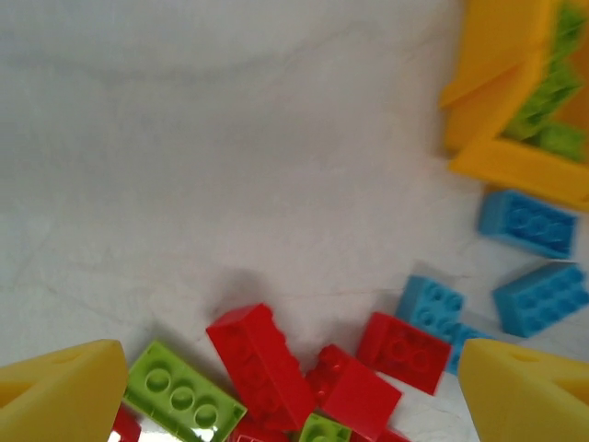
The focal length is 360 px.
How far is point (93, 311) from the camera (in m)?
0.192
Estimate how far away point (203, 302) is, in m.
0.206
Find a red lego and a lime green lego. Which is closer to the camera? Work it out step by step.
Red lego: pixel (396, 349), depth ≈ 21.3 cm
Lime green lego: pixel (167, 390), depth ≈ 18.8 cm
Depths: 18.8 < 21.3
Answer: lime green lego
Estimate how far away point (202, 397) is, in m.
0.193
